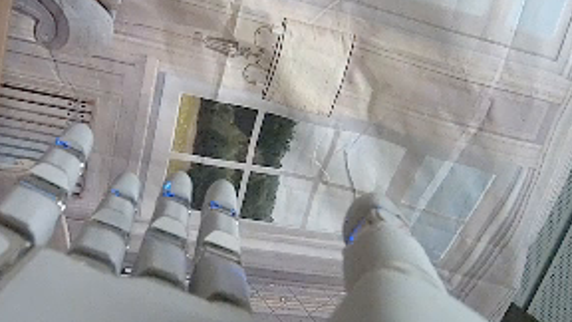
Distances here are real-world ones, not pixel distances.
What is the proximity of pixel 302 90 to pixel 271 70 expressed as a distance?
0.057m

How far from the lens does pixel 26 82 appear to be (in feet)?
1.787

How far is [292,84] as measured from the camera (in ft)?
2.193

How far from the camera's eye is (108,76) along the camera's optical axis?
22.99 inches

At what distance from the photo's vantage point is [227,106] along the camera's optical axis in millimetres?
658

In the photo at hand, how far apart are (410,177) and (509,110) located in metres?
0.158

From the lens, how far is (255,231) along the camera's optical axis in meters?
0.736

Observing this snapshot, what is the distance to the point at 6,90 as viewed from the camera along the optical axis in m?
0.537

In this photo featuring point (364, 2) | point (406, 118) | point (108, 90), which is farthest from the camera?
point (406, 118)

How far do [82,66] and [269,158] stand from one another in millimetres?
309

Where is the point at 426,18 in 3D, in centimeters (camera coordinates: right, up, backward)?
(17.8, 17.6, -66.0)

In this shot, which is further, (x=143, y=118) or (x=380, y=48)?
(x=380, y=48)

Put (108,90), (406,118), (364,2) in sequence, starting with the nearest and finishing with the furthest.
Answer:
(108,90) → (364,2) → (406,118)

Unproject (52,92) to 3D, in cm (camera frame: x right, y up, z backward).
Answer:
(-32.3, 8.9, -56.2)

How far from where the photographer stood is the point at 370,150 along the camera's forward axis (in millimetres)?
742

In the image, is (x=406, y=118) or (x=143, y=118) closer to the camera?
(x=143, y=118)

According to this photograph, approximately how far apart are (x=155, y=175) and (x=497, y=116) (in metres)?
0.508

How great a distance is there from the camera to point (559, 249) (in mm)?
1606

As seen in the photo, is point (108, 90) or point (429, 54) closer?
point (108, 90)

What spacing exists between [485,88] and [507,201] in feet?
0.615

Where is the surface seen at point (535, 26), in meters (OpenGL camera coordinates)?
(0.327, 0.169, -0.706)

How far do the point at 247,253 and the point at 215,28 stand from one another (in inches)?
13.35

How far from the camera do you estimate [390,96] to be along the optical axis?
0.705 metres
